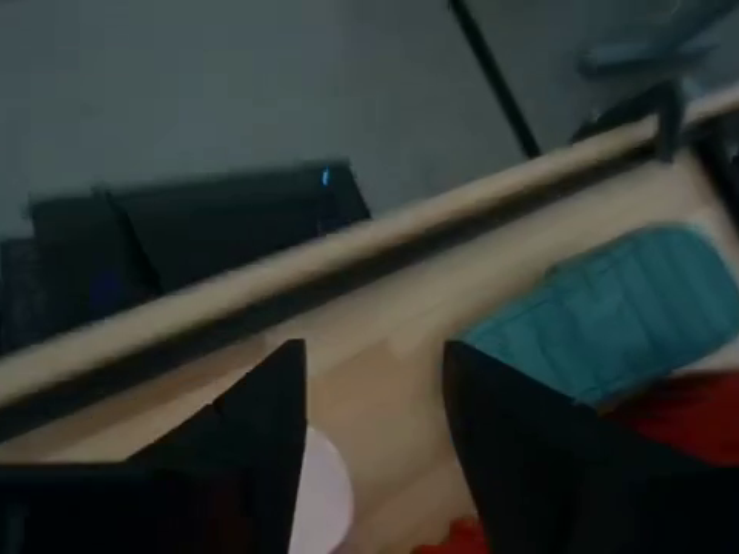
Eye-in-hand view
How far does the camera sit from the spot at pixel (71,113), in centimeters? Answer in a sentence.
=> I'd estimate 109.4cm.
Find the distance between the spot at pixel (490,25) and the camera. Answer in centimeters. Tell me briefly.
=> Estimated at 169.0cm.
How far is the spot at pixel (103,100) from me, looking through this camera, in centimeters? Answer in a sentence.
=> It's 113.0cm away.
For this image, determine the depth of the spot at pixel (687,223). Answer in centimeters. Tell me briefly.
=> 50.0cm, roughly.
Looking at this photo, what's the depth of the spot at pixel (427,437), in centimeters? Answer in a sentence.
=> Its depth is about 34.9cm.
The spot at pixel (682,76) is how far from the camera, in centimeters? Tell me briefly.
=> Depth: 201.2cm.
